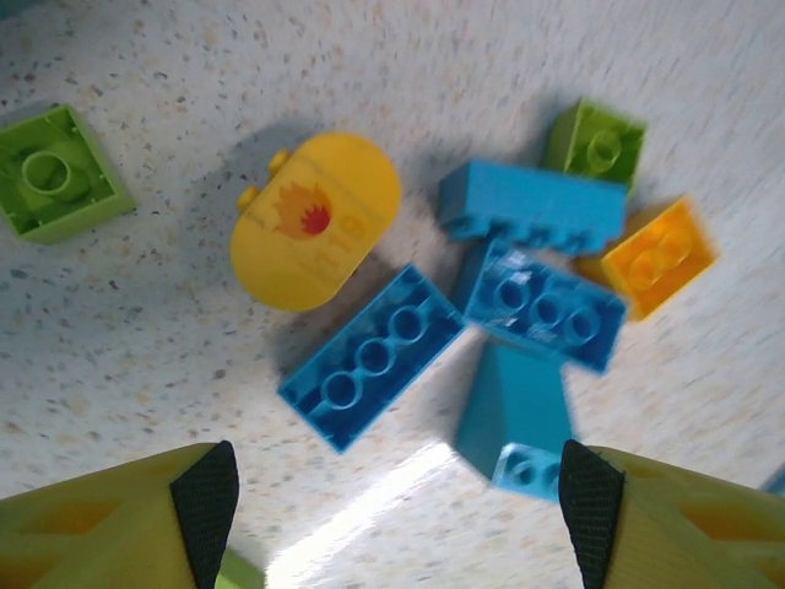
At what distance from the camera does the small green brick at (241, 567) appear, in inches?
About 6.6in
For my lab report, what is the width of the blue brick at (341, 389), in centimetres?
About 3.1cm
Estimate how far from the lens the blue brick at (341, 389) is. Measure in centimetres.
About 16.6cm
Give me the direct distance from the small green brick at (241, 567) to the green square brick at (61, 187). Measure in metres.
About 0.140m
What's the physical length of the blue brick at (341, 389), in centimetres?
About 6.5cm
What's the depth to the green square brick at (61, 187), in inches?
About 5.7in
